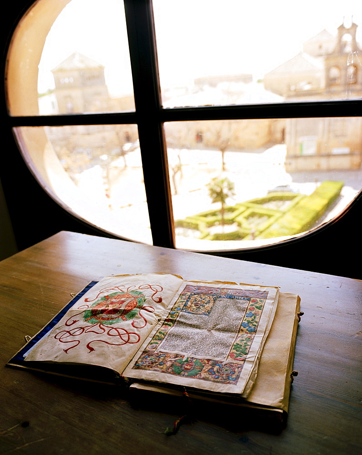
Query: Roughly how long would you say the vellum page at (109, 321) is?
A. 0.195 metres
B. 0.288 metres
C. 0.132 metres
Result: B
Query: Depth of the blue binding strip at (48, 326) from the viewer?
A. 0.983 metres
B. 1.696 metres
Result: A
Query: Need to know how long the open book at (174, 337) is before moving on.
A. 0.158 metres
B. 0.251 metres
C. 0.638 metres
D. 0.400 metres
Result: D
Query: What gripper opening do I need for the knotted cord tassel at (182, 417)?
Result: 0.015 metres
